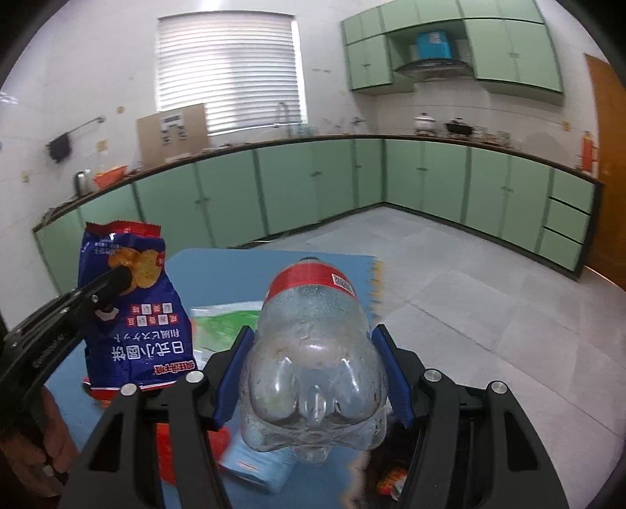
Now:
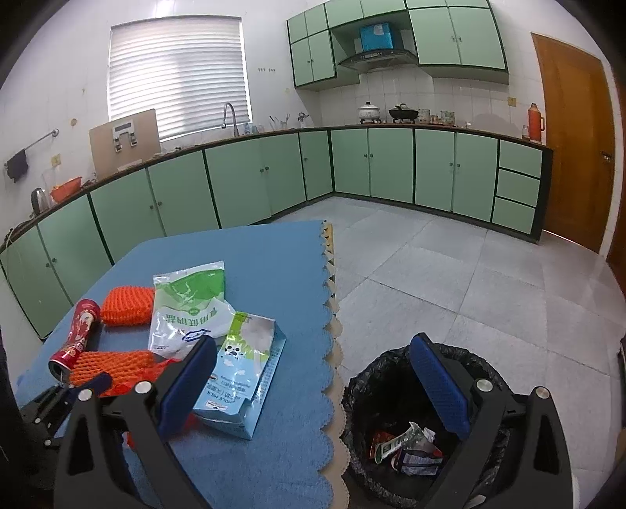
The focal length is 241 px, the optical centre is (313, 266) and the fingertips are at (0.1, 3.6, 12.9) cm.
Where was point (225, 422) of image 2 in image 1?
[255, 482]
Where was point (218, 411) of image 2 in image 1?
[250, 474]
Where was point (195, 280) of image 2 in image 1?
[237, 319]
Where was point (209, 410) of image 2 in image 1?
[242, 472]
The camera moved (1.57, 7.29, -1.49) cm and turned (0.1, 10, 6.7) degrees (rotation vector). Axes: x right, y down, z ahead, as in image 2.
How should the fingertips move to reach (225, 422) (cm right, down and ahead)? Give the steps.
Match in image 1: (255, 482)
Lens distortion: too large to triangulate
Depth by eye ≈ 14.3 cm
Right of the camera ≈ -6.5 cm
Down from the camera ≈ 11.5 cm
From the fingertips = (right, down, depth) - fingertips = (-6.5, 11.5, 14.3) - (0.1, 3.6, 12.9) = (-6.6, 7.9, 1.4) cm
If I closed now, would that point be between the fingertips? no
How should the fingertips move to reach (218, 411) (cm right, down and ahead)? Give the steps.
Match in image 1: (250, 474)
Lens distortion: too large to triangulate
Depth by eye ≈ 14.3 cm
Right of the camera ≈ -7.0 cm
Down from the camera ≈ 10.6 cm
From the fingertips = (right, down, depth) - fingertips = (-7.0, 10.6, 14.3) - (0.1, 3.6, 12.9) = (-7.1, 7.0, 1.4) cm
If I closed now, would that point be between the fingertips? no
